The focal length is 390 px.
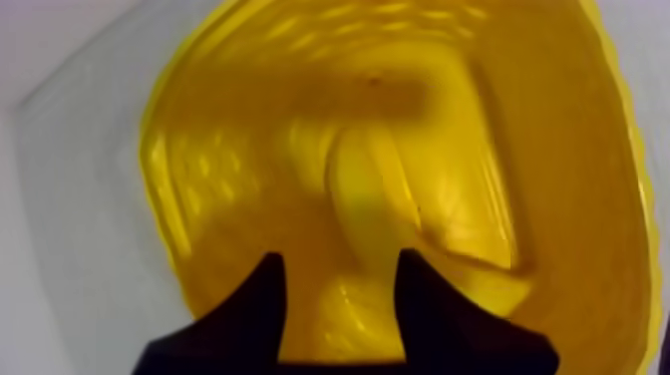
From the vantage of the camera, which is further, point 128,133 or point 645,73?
point 128,133

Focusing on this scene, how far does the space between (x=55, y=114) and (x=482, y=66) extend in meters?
0.371

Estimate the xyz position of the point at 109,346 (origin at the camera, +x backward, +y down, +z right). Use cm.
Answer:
(-31.2, 15.5, -22.4)

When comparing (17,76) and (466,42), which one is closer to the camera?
(466,42)

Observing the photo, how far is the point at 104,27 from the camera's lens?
10.57 inches

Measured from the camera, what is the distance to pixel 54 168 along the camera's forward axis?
1.003 ft

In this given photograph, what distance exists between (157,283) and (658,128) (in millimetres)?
392

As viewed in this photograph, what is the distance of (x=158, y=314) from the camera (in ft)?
0.947

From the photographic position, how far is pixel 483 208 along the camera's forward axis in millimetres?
213

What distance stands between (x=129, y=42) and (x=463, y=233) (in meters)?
0.288

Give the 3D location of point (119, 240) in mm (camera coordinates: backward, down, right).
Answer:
(-290, 43, -184)

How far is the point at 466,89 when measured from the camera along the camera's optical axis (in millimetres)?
209

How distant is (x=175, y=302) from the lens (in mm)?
276

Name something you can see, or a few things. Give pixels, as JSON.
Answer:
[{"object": "yellow basket", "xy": [558, 150]}, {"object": "banana", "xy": [374, 189]}]

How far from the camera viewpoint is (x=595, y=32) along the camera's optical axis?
19.3 centimetres

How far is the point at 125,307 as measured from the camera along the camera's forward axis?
299 millimetres

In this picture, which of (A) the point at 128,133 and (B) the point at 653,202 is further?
(A) the point at 128,133

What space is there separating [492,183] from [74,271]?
1.227 feet
